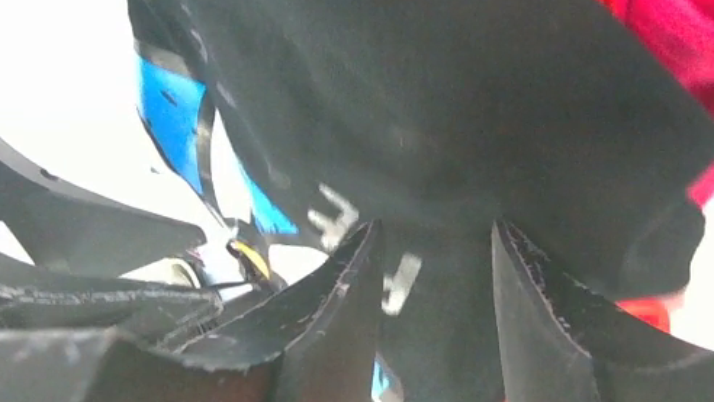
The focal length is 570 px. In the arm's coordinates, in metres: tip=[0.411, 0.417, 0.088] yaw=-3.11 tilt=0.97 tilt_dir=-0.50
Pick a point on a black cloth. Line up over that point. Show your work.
Black cloth: pixel (394, 52)
Spot straight below the gripper: (455, 225)
Gap right in the picture ≈ -0.012 m
Gap up in the picture ≈ 0.046 m
Picture right, in the arm's axes = (cos(yaw), sin(yaw)) = (cos(-3.11), sin(-3.11)) = (-1.000, -0.032)
Picture up, in the arm's axes = (-sin(yaw), cos(yaw)) = (0.032, -1.000)
Move = gap right × picture right + gap up × picture up = -0.012 × (-1.000, -0.032) + 0.046 × (0.032, -1.000) = (0.013, -0.046) m
Goal = tip + move = (0.411, 0.417) + (0.013, -0.046) = (0.424, 0.371) m
Length of the move = √(0.013² + (-0.046)²) = 0.048 m
Lined up to begin with (within 0.02 m)? 0.048 ≥ 0.02, so no
